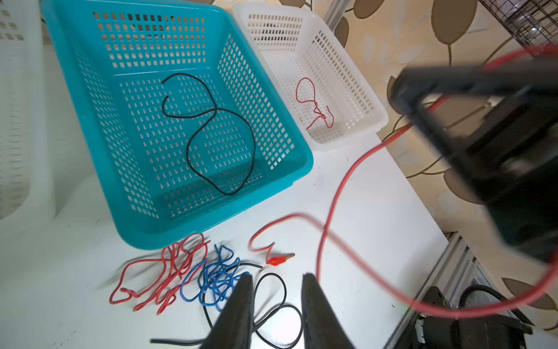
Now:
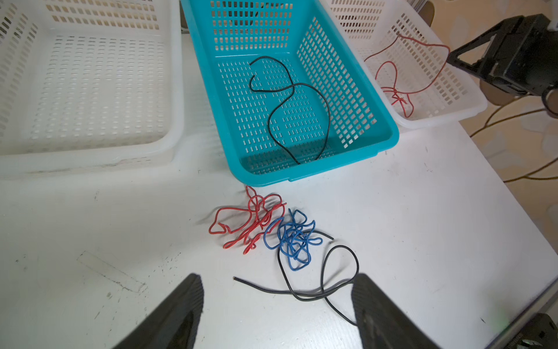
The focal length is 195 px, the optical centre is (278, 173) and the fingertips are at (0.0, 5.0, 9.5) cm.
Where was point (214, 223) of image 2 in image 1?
[116, 289]
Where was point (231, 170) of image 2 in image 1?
[124, 238]
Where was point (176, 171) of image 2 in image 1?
[65, 227]
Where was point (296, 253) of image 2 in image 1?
[221, 294]
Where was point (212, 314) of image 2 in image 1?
out of view
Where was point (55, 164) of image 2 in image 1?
out of view
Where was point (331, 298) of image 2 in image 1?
[262, 330]
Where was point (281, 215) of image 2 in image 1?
[203, 258]
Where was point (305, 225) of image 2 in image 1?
[230, 263]
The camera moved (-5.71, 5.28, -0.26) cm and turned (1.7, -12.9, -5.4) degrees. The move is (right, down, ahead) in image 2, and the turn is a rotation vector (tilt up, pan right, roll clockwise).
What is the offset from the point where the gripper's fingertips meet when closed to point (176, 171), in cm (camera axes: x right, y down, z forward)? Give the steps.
In image 1: (65, 227)
Lens distortion: small
With the camera's turn undone = (65, 227) rotated by (-1.7, 12.9, 5.4) degrees = (139, 208)
Disparity in x = 139 − 176 = -37 px
Pixels from centre = 139 − 278 = -139 px
Depth = (focal length × move right − pixels from centre × move ahead) ÷ disparity = (195 × (-5.71) − (-139) × (-0.26)) ÷ (-37) = (-1113.45 − 36.14) ÷ (-37) = -1149.59 ÷ (-37) = 31.1 cm
Right of the camera = (x − centre x) × depth ÷ focal length = (176 − 278) × 31.1 ÷ 195 = -16.3 cm
Down from the camera = (y − centre y) × depth ÷ focal length = (171 − 173) × 31.1 ÷ 195 = -0.3 cm
Offset = (right, down, depth) − fingertips = (-16.3, -0.3, 31.1) − (0.0, 5.0, 9.5) = (-16.3, -5.3, 21.6) cm
If I closed now, would that point be between the fingertips? no
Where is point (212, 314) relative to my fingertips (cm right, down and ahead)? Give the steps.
In image 1: out of view, so can't triangulate
Depth by eye ≈ 24.5 cm
Right of the camera ≈ -8.4 cm
Down from the camera ≈ 16.6 cm
Offset = (right, down, depth) − fingertips = (-8.4, 16.6, 24.5) − (0.0, 5.0, 9.5) = (-8.4, 11.6, 15.0) cm
If I closed now, would that point be between the fingertips? no
